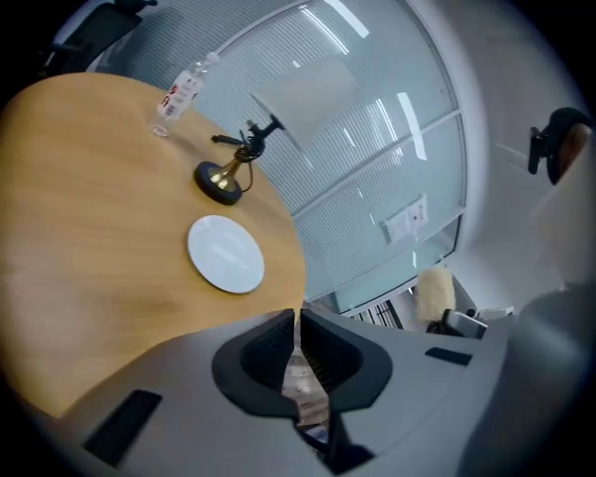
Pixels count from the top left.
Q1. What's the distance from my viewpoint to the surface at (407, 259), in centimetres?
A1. The depth is 173.7 centimeters.

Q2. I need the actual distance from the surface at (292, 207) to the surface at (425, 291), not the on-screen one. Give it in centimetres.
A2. Estimated: 93.5 centimeters.

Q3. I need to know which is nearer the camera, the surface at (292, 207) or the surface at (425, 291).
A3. Should be the surface at (425, 291).

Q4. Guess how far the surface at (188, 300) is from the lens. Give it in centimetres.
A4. 14.5 centimeters or so.

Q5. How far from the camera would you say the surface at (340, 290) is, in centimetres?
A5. Roughly 238.3 centimeters from the viewpoint.

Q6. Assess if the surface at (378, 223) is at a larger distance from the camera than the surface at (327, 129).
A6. yep

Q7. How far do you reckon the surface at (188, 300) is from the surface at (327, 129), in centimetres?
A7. Straight line: 99.4 centimeters.

